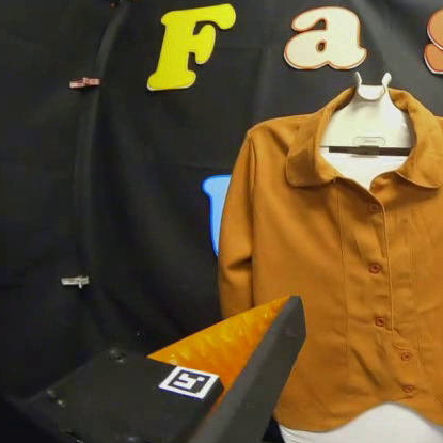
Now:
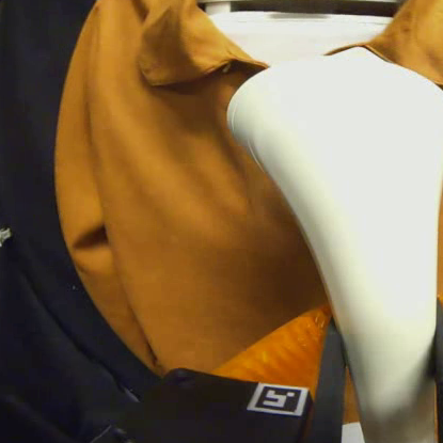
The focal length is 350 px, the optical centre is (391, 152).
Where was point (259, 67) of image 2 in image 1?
[349, 181]
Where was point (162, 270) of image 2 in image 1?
[287, 280]
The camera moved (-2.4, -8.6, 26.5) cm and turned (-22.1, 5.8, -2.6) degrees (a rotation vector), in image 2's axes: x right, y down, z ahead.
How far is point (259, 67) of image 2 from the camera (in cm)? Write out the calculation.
Match in image 1: (349, 181)
Lens distortion: too large to triangulate
Estimated depth ≈ 20.0 cm
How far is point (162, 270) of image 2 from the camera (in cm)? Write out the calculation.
Match in image 1: (287, 280)
Lens distortion: too large to triangulate
Estimated depth ≈ 21.4 cm
